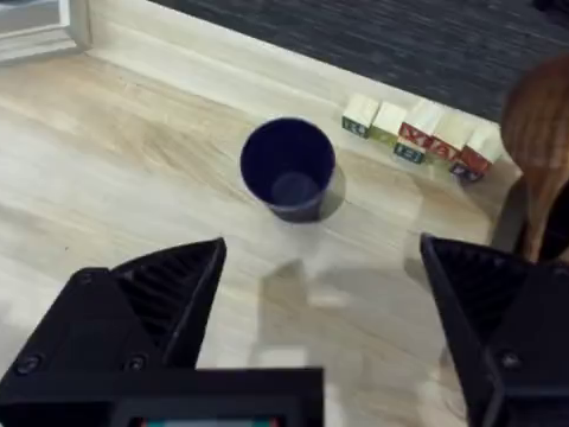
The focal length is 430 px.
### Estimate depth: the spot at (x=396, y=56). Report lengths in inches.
About 56.4 inches

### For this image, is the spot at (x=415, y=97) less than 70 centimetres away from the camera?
Yep

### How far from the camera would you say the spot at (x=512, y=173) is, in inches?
About 17.0 inches

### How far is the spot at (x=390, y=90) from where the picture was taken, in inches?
About 18.3 inches

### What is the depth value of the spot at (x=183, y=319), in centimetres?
About 16.4 centimetres

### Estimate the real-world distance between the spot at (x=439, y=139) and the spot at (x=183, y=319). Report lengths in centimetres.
About 30.4 centimetres

